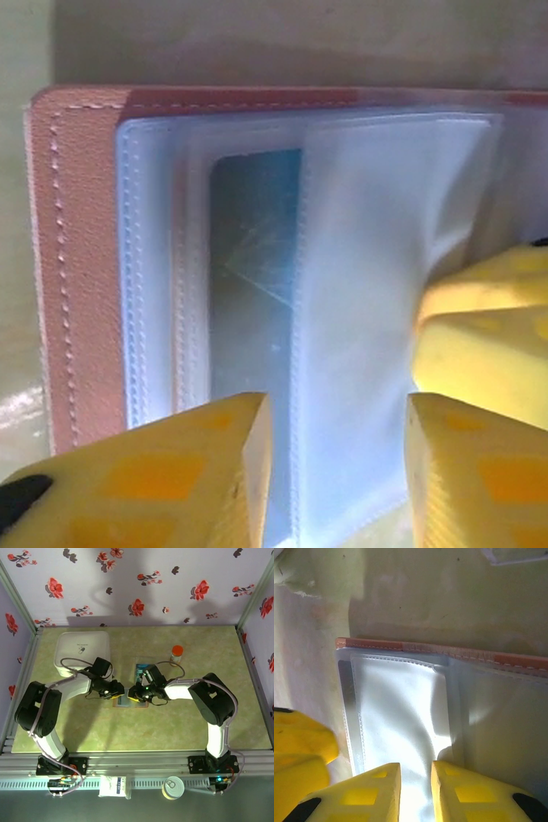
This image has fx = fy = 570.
Query: Teleop check — nudging the hand 1 centimetre forward, would it still be short of the card holder near 345,207? True or false?
Result: true
Query: Quick one: in the hand's frame, is the card holder near 345,207 up or down from the tool line, and how far (centimetres)?
Result: up by 1.9 centimetres
